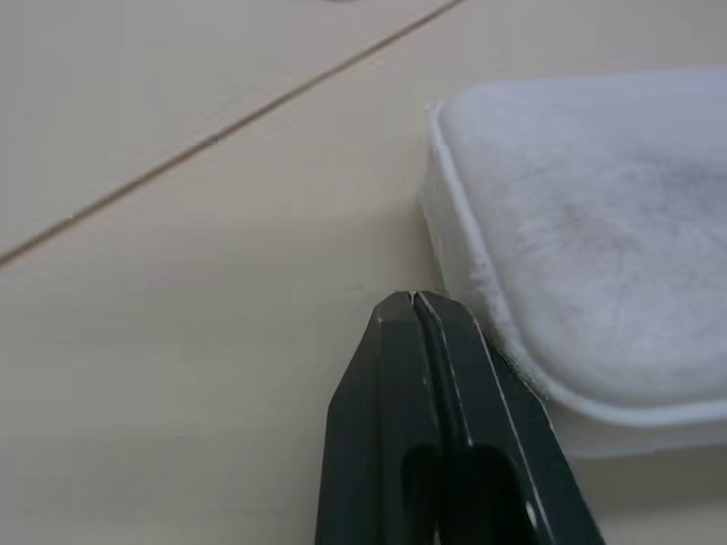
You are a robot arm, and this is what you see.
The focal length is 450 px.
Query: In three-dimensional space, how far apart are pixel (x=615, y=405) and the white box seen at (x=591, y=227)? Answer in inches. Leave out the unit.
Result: 1.2
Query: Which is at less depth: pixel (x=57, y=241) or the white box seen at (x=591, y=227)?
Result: white box seen at (x=591, y=227)
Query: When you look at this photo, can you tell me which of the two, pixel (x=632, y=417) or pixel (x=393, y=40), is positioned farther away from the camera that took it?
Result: pixel (x=393, y=40)
